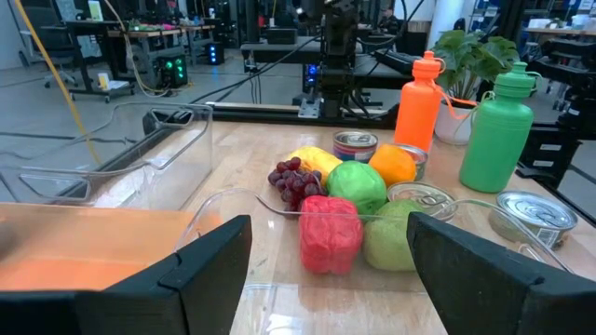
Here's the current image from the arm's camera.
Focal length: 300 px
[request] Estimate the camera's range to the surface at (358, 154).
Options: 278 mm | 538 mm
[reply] 538 mm
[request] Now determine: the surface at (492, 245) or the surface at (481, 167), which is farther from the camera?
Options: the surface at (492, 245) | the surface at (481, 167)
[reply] the surface at (481, 167)
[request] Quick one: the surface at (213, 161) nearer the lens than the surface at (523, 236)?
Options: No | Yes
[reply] No
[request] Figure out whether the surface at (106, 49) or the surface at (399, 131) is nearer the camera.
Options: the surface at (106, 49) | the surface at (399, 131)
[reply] the surface at (399, 131)
